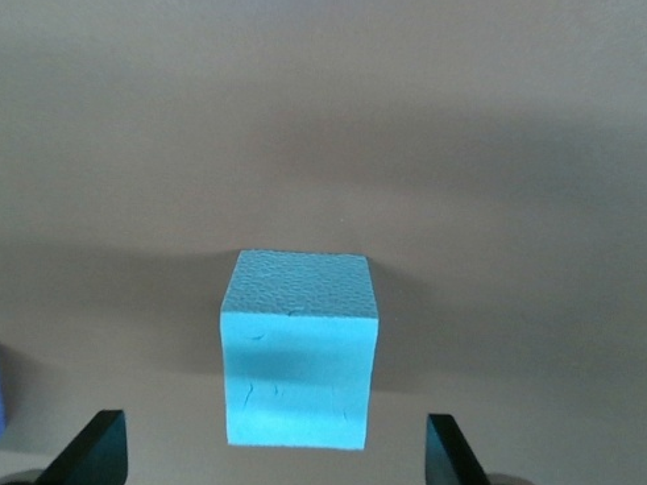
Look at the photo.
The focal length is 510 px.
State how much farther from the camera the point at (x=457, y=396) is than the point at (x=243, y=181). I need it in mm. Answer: From the camera, the point at (x=457, y=396) is more distant than the point at (x=243, y=181) by 45mm.
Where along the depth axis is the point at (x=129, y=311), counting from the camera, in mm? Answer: Seen from the camera, the point at (x=129, y=311) lies at a depth of 252mm.
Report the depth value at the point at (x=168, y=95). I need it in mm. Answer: The point at (x=168, y=95) has a depth from the camera of 214mm.
